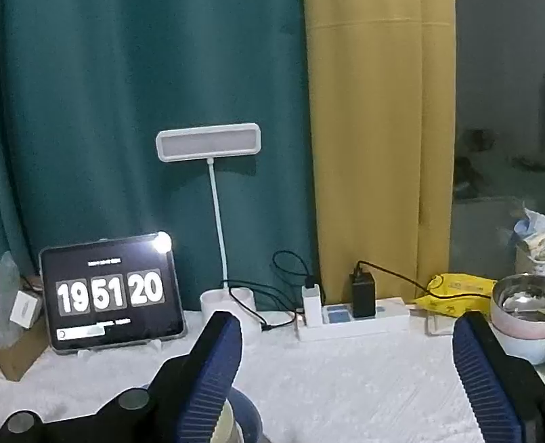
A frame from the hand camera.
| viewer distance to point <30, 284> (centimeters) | 71 |
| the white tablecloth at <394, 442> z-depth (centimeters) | 42 |
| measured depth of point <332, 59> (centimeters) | 56 |
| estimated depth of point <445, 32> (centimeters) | 52 |
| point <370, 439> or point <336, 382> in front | point <370, 439> |
